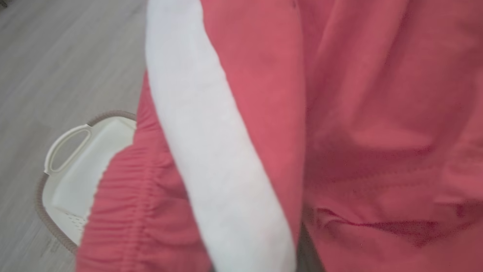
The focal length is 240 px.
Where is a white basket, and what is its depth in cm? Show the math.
Position in the image: (68, 185)
Opposite edges: (48, 227), (107, 112)
Span in pixels = sqrt((107 - 48)**2 + (227 - 112)**2) = 129 px
True span ~ 23.3 cm
Distance from the camera = focal length * true span / span in pixels = 240 * 23.3 / 129 = 43.3 cm
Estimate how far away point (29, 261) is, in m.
0.532
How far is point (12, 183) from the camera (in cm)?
63.9
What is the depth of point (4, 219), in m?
0.595
